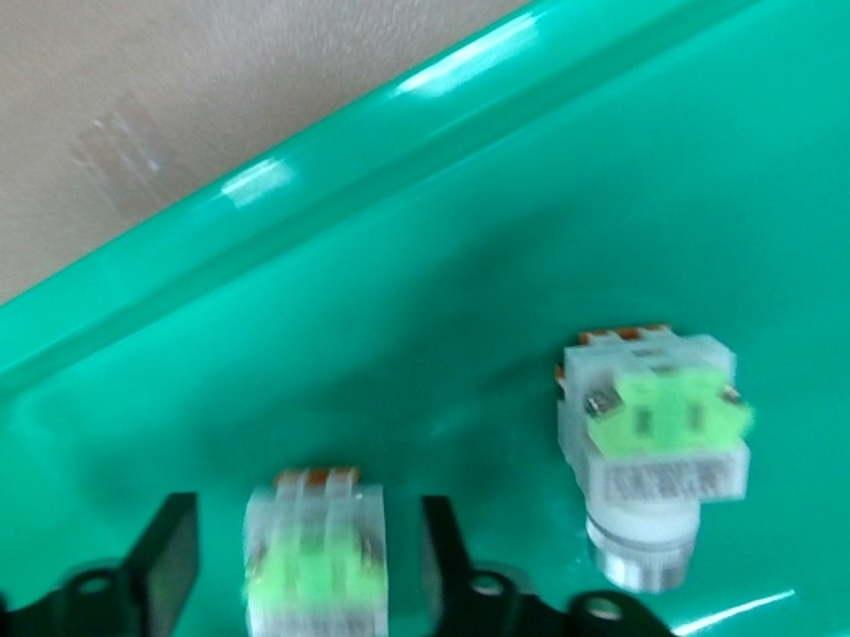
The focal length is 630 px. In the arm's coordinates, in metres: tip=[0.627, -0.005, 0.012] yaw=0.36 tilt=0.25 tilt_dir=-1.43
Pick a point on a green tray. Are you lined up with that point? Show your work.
Green tray: pixel (629, 154)
Where the gripper would land: (307, 525)
Error right in the picture ≈ 0.079 m
Error up in the picture ≈ 0.093 m
Picture right, in the arm's axes = (cos(yaw), sin(yaw)) = (cos(0.36), sin(0.36)) = (0.936, 0.352)
Picture up, in the arm's axes = (-sin(yaw), cos(yaw)) = (-0.352, 0.936)
Move = error right * picture right + error up * picture up = 0.079 * (0.936, 0.352) + 0.093 * (-0.352, 0.936) = (0.041, 0.115) m
Target = tip + move = (0.627, -0.005) + (0.041, 0.115) = (0.668, 0.110) m
Length of the move = sqrt(0.041^2 + 0.115^2) = 0.122 m
Lined up (within 0.02 m)? 0.122 >= 0.02, so no
